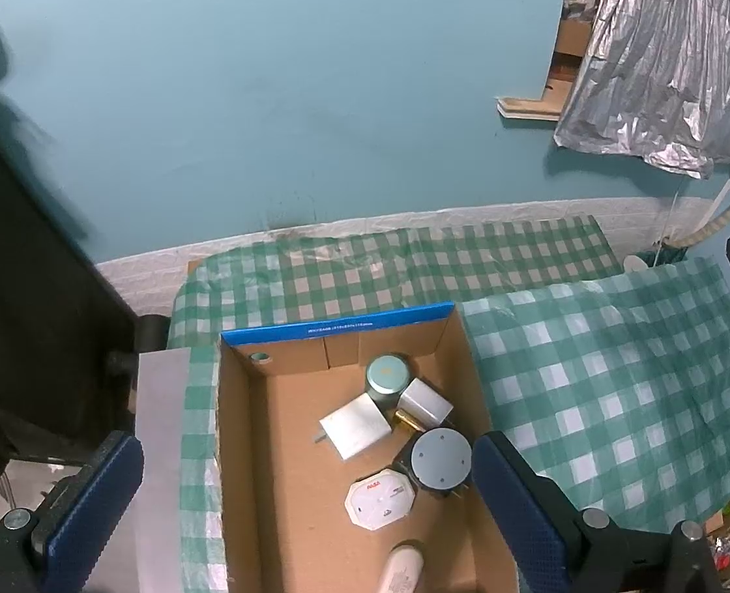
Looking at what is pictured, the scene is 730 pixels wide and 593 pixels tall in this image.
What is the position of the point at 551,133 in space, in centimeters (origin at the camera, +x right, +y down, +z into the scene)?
(44.5, -37.7, 81.0)

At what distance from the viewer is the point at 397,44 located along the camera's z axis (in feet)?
1.963

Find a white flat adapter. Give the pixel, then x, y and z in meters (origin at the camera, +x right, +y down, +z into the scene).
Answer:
(355,429), at (-0.007, 0.134, 0.390)

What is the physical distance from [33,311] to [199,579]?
660mm

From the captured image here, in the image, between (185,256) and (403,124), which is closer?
(403,124)

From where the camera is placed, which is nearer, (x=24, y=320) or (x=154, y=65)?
(x=154, y=65)

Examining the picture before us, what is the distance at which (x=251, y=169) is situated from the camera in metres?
0.779

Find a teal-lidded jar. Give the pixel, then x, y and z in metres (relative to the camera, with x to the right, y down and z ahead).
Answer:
[388, 377], at (0.023, 0.079, 0.385)

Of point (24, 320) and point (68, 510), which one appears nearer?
point (68, 510)

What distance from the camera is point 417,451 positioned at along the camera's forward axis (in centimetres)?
33.9

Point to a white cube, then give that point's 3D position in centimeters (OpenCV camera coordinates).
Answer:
[423, 403], at (6.0, 10.5, 38.6)

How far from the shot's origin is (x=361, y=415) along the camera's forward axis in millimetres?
398

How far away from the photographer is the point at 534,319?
1.623 ft

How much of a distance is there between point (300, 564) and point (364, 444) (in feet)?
0.475

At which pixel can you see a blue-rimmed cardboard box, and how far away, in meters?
[282, 530], 0.354 meters

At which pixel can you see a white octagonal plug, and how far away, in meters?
(381, 501), 0.357 meters

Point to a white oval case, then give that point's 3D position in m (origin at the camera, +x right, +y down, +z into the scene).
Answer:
[397,579], at (0.041, 0.265, 0.309)

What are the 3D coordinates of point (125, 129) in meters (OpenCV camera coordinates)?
(-0.440, -0.328, 0.613)

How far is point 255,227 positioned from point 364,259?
0.893ft

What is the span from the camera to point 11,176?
0.554 m

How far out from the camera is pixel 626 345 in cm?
47.6

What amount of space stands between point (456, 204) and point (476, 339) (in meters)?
0.580

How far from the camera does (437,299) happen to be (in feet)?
2.911
